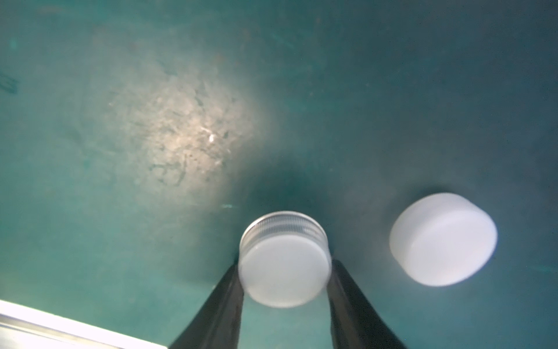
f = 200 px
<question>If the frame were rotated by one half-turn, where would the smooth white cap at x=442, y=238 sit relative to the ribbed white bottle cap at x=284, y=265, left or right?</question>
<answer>left</answer>
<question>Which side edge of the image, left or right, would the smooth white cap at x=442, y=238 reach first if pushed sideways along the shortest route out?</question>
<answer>right</answer>
